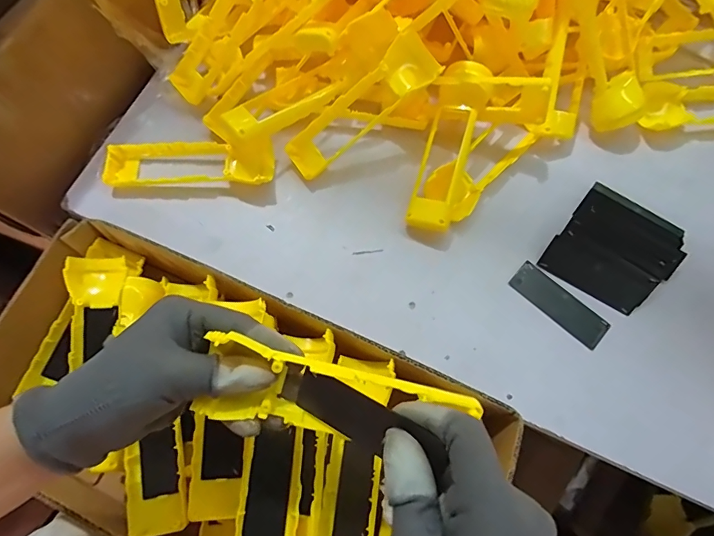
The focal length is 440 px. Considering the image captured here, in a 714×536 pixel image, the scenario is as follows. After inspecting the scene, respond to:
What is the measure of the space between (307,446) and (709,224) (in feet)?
1.443

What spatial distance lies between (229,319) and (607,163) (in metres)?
0.407

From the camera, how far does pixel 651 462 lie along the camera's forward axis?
14.26 inches

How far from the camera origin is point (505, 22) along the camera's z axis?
40.9 cm

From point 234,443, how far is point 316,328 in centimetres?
10.8

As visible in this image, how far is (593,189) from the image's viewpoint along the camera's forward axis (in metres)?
0.428

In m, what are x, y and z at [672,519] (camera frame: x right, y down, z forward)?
(0.379, 0.302, 0.524)

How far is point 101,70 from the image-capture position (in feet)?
1.418

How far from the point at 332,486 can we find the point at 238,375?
0.519ft

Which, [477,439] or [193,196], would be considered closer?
[477,439]

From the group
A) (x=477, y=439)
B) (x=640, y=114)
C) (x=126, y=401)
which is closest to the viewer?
(x=477, y=439)

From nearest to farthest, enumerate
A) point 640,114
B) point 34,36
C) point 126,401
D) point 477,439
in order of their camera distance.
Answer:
point 477,439 → point 126,401 → point 34,36 → point 640,114

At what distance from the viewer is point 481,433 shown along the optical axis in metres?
0.206

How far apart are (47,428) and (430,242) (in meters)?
0.320

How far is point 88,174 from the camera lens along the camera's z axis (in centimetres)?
44.7

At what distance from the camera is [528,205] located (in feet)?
1.414

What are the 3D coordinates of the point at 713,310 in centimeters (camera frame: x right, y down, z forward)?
(33.1, 4.0, 40.6)

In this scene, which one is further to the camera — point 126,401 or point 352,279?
point 352,279

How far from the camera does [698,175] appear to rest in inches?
17.75

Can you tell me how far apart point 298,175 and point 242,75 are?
119 millimetres

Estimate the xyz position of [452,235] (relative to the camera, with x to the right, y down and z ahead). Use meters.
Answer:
(0.093, -0.031, 0.422)

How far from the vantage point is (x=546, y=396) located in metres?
0.383

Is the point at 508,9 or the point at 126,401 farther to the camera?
the point at 508,9
